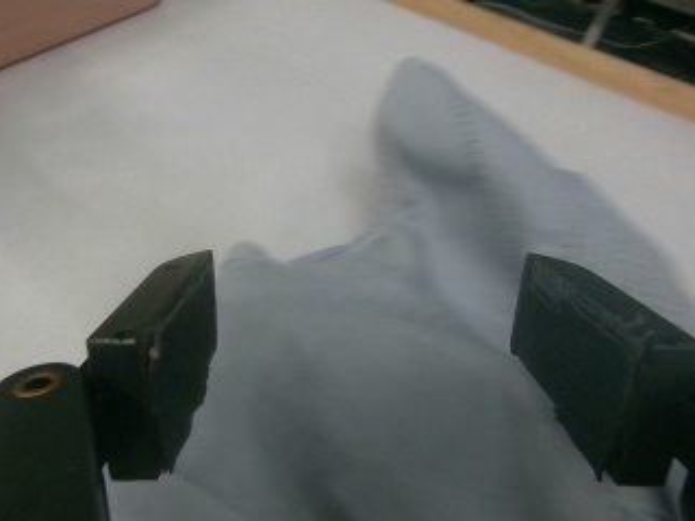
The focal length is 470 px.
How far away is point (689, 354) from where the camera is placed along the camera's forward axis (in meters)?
0.068

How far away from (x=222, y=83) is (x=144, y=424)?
0.291m

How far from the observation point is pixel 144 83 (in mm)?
307

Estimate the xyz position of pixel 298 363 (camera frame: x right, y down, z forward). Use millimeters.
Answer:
(-20, 43, 195)

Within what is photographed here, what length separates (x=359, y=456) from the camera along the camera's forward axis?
7.01 inches

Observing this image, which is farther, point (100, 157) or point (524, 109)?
point (524, 109)

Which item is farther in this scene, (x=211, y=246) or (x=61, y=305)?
(x=211, y=246)

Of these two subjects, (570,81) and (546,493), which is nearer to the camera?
(546,493)

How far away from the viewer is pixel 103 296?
0.208 m

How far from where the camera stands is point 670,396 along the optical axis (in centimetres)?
6.9

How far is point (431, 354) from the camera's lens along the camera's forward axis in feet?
0.666

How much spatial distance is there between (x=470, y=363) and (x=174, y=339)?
6.04 inches

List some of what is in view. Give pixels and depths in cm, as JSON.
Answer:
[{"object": "garment", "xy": [468, 218], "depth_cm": 23.3}]

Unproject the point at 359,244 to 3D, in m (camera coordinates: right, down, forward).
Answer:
(0.006, -0.008, 0.240)

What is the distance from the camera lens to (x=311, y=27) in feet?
1.221

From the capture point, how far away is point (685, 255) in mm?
262

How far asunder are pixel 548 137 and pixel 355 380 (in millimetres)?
217

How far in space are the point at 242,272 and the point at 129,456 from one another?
15.5 cm
